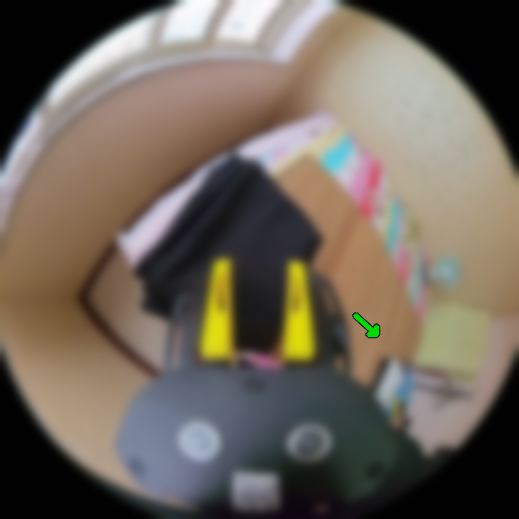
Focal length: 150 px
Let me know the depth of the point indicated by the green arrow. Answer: Roughly 62.0 centimetres from the viewpoint.
